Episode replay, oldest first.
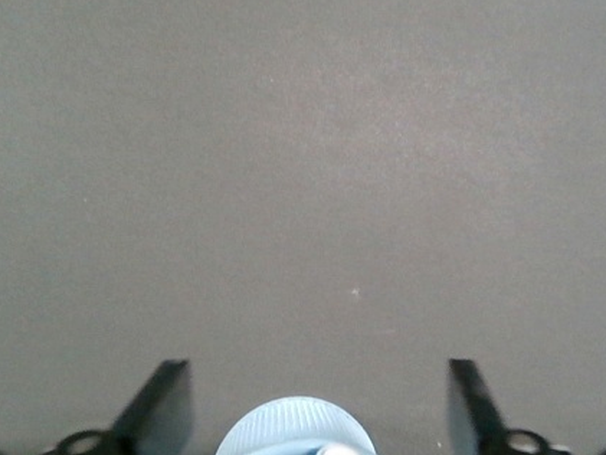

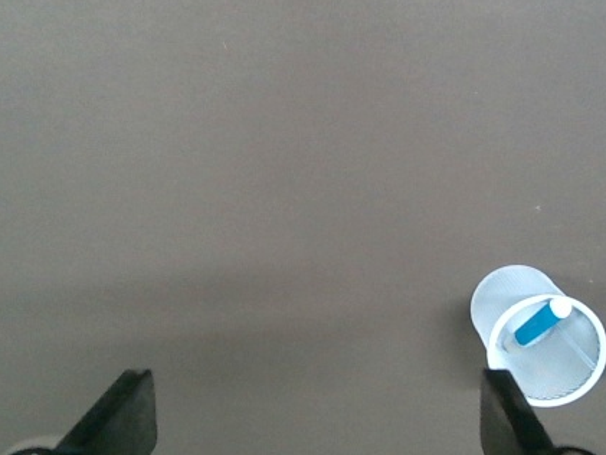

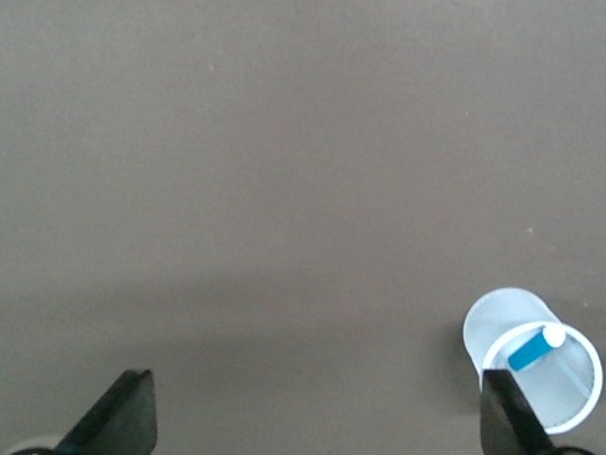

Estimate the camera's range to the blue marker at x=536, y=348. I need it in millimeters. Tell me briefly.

Looks like 418 mm.

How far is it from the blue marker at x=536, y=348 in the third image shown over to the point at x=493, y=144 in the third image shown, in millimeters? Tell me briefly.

roughly 171 mm

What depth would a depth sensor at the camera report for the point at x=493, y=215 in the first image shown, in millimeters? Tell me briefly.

Looks like 290 mm.

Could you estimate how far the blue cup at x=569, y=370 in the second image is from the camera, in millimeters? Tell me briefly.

Approximately 442 mm.

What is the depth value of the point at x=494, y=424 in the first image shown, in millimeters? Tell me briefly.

The camera is 120 mm from the point at x=494, y=424 in the first image shown.

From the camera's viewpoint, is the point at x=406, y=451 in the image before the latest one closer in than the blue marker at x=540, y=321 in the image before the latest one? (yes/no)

No

